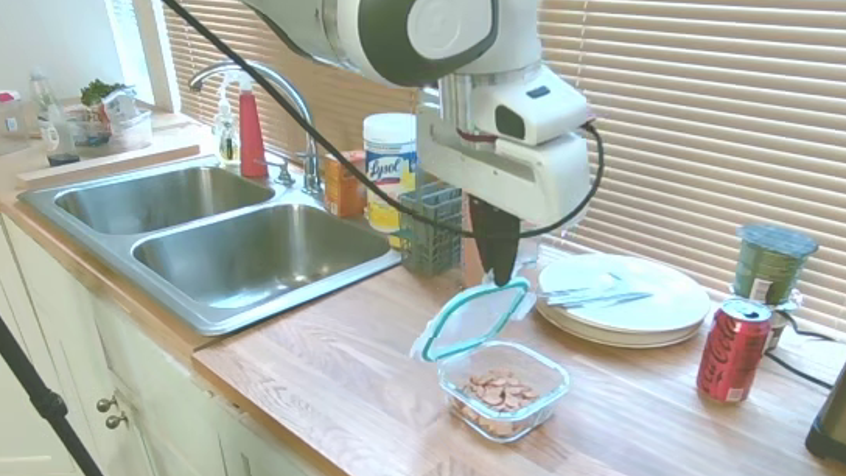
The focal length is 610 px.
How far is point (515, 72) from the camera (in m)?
0.470
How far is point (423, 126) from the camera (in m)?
0.594
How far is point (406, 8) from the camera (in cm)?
38.0
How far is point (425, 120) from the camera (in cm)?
58.7
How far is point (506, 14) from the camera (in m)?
0.443
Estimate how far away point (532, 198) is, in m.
0.510
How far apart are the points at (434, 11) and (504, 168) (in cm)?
16.1
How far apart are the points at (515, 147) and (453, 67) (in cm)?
8.6
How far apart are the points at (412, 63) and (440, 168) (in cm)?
20.2
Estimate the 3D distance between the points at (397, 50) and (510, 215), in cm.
21.5
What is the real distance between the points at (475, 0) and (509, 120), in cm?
9.3
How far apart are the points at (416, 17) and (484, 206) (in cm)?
22.3
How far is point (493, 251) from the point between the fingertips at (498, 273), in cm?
3.7
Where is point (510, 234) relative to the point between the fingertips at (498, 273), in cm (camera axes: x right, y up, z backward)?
0.7, 3.5, 4.6
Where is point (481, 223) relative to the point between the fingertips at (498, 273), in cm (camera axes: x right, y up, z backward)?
-2.0, 4.7, 3.5
